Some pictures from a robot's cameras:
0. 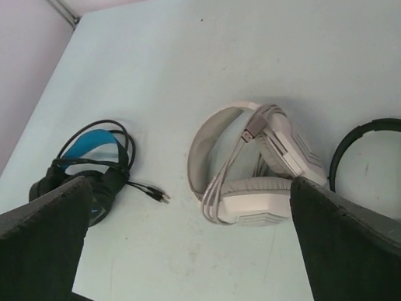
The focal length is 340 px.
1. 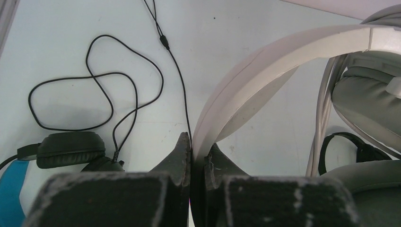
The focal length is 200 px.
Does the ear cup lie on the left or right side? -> Left
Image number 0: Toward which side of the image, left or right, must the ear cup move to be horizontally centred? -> Left
